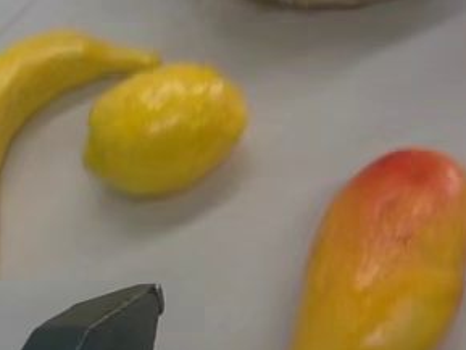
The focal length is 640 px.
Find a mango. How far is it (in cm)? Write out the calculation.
Pixel: (384, 273)
Edges: (306, 263), (460, 298)
Apparent size = √((460 - 306)² + (298 - 263)²) = 158 px
True size ≈ 5.7 cm
Depth = focal length × true size / apparent size = 640 × 5.7 / 158 = 23.1 cm
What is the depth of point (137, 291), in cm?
9.5
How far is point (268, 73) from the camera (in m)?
0.310
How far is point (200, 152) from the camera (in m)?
0.269
